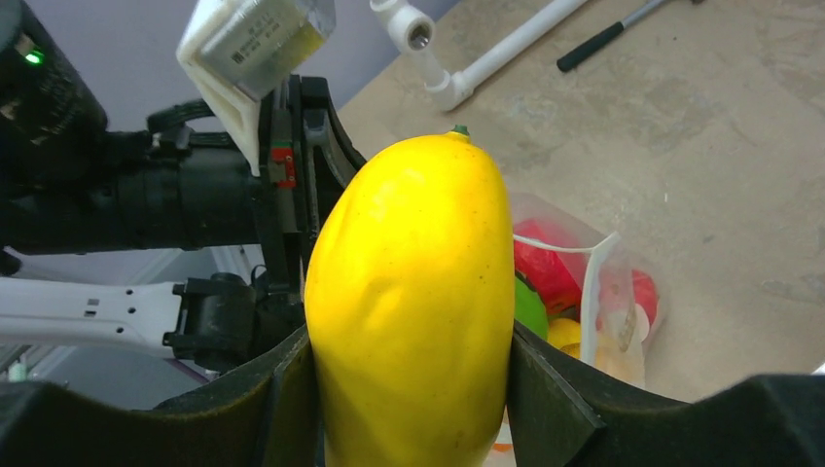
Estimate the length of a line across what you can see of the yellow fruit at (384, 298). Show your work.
Actual span ≈ 5.6 cm
Opposite edges: (304, 298), (515, 298)
Apparent span = 515 - 304 = 211 px
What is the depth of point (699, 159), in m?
0.40
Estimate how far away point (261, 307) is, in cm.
45.9
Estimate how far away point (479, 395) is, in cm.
10.8
